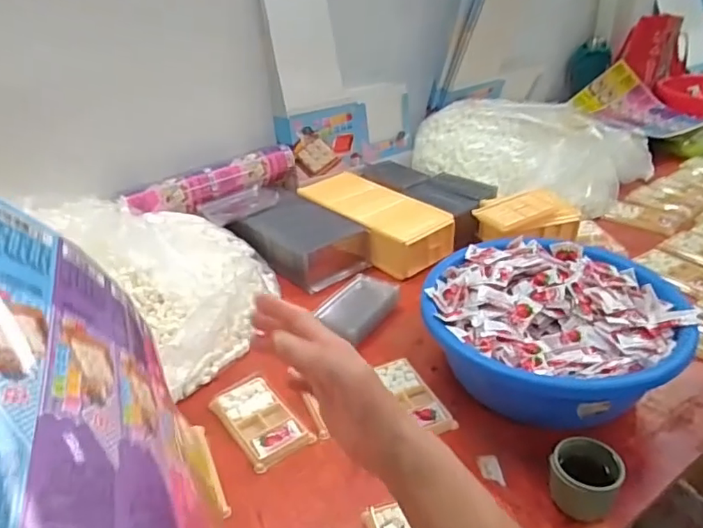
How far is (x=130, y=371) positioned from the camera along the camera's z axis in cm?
30.3

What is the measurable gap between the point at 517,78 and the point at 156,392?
1.33m

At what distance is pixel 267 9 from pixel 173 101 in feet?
0.86

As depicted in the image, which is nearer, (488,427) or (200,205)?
(488,427)

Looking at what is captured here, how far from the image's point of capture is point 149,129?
44.50 inches

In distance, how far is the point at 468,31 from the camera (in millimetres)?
1200

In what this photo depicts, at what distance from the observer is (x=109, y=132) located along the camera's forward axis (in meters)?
1.10

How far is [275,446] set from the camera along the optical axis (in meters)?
0.66

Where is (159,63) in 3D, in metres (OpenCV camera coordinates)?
(-0.372, -0.389, 1.072)

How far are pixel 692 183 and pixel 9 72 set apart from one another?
4.662 ft

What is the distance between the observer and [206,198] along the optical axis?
1084 mm

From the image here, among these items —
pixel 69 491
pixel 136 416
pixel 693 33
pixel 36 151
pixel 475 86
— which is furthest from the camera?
pixel 693 33

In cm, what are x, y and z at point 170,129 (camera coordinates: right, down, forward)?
(-37.6, -28.0, 114.8)

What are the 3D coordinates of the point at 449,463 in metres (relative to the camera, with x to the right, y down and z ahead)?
(0.061, 0.125, 0.346)

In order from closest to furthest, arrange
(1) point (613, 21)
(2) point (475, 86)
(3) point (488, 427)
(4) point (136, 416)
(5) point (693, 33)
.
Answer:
(4) point (136, 416) → (3) point (488, 427) → (2) point (475, 86) → (1) point (613, 21) → (5) point (693, 33)

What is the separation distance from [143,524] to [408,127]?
1198mm

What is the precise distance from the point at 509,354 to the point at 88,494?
20.28 inches

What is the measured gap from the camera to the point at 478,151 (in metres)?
1.19

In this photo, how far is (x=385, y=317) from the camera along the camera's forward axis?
0.86 metres

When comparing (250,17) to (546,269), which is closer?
(546,269)

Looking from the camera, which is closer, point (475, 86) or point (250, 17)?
point (250, 17)

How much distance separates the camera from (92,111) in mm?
1060

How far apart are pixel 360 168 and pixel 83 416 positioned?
1.06 meters
